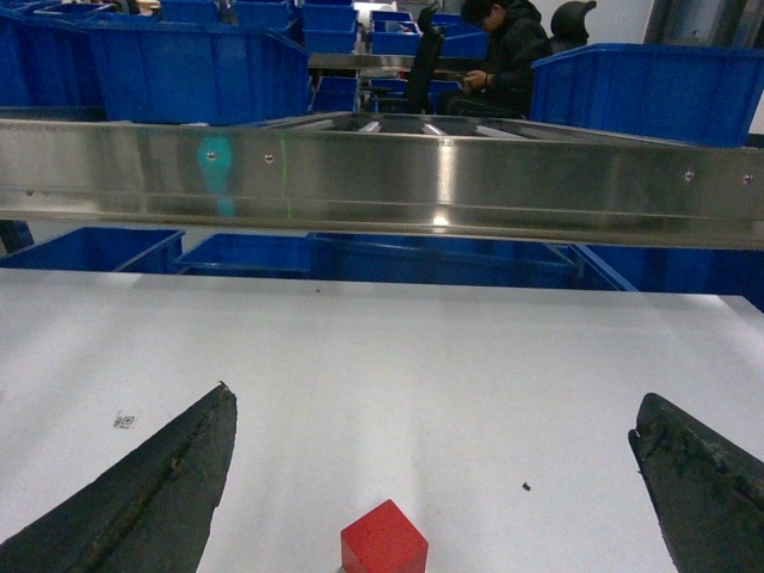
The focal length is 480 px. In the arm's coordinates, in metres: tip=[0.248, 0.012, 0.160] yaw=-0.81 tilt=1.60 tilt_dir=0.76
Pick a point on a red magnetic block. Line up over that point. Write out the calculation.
Red magnetic block: at (384, 537)
Where the gripper would land: below the picture
Gap right in the picture ~ -0.009 m
Gap up in the picture ~ 0.080 m
Picture right, in the arm's axes = (cos(yaw), sin(yaw)) = (cos(-0.81), sin(-0.81)) = (0.689, -0.724)
Picture up, in the arm's axes = (-sin(yaw), cos(yaw)) = (0.724, 0.689)
Move = gap right * picture right + gap up * picture up = -0.009 * (0.689, -0.724) + 0.080 * (0.724, 0.689) = (0.052, 0.062) m
New position = tip + move = (0.248, 0.012) + (0.052, 0.062) = (0.300, 0.074) m
Length of the move = sqrt(0.052**2 + 0.062**2) = 0.081 m
Already lined up (within 0.02 m)? 0.081 >= 0.02, so no
